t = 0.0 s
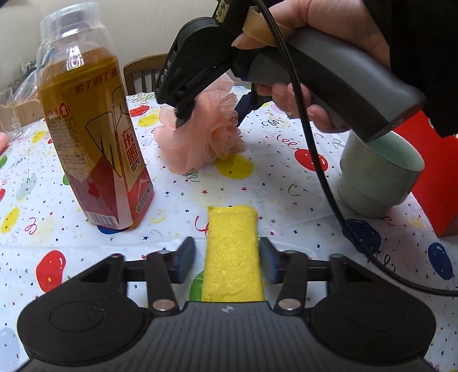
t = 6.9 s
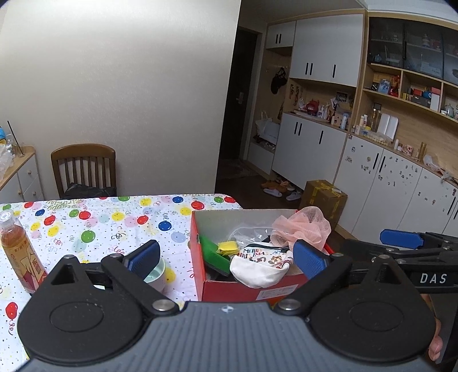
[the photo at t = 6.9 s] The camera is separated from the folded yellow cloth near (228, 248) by 16.3 in.
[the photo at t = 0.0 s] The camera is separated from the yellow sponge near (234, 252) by 5.5 in.
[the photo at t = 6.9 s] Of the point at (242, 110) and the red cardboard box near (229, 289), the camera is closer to the red cardboard box near (229, 289).
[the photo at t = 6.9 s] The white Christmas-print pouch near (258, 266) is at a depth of 12.0 in.
